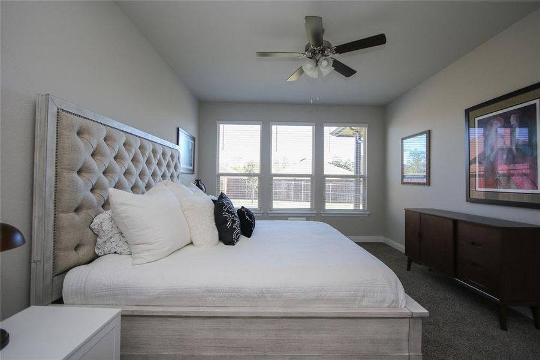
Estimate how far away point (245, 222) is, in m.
2.098
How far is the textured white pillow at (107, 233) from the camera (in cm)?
147.1
